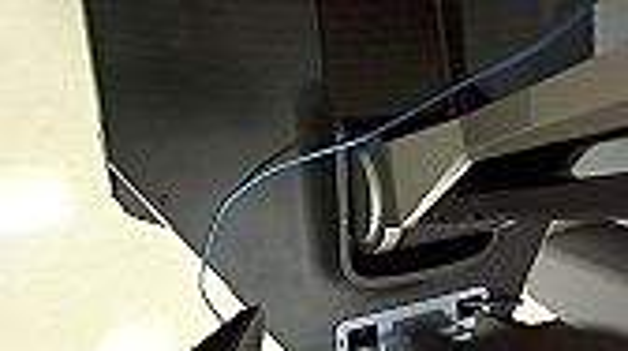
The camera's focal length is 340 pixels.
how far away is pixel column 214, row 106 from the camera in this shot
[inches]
Approximately 13.6 inches
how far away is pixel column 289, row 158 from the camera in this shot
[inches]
Approximately 14.4 inches
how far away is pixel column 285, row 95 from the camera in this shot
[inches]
Approximately 14.2 inches
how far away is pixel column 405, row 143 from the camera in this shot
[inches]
Approximately 12.1 inches
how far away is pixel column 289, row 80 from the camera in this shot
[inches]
Approximately 14.2 inches
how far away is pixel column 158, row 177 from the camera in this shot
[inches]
Approximately 13.2 inches
